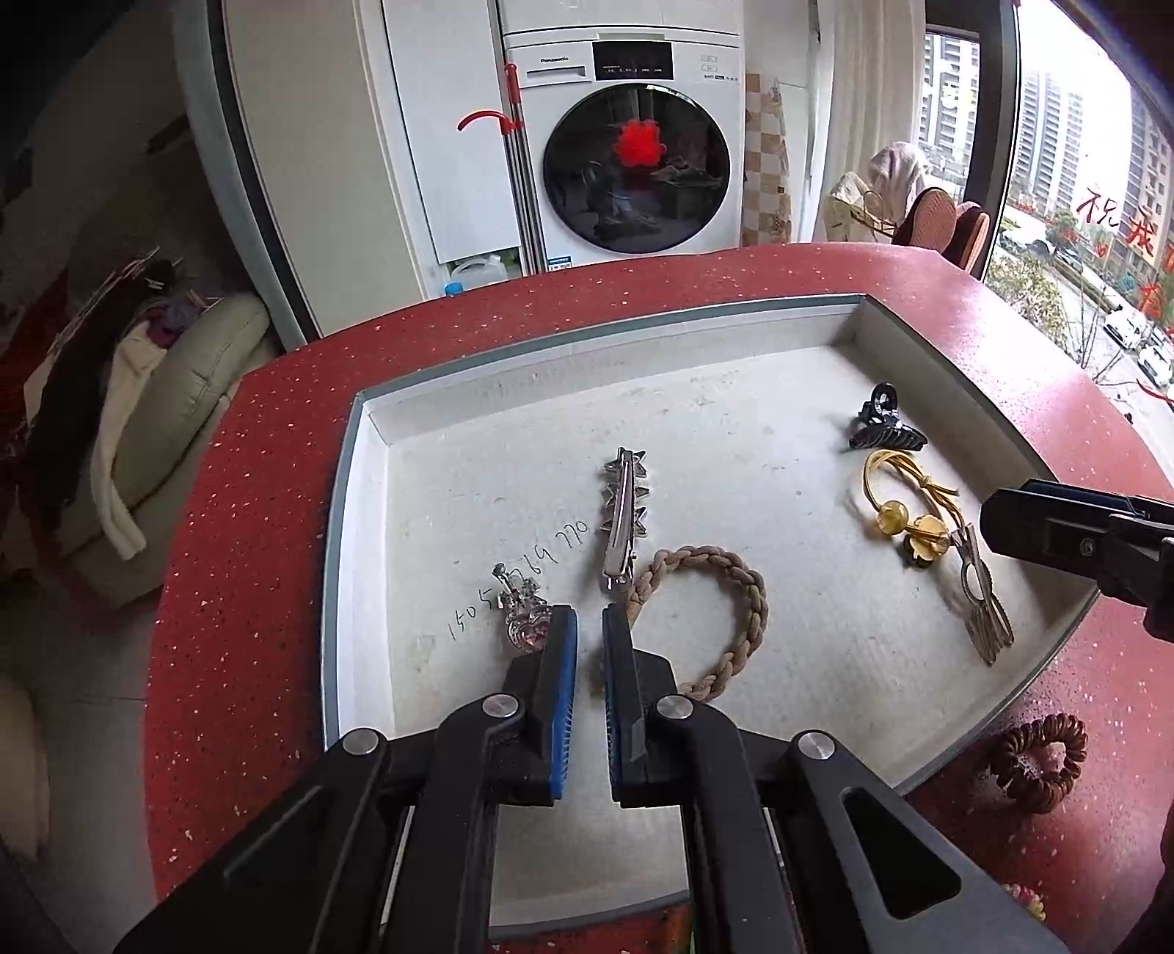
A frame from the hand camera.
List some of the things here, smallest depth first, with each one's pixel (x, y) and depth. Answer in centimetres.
1. silver hair clip: [528, 615]; 14.4 cm
2. silver hair clip: [623, 525]; 15.9 cm
3. metal duckbill hair clip: [880, 426]; 17.1 cm
4. white tray: [742, 413]; 20.3 cm

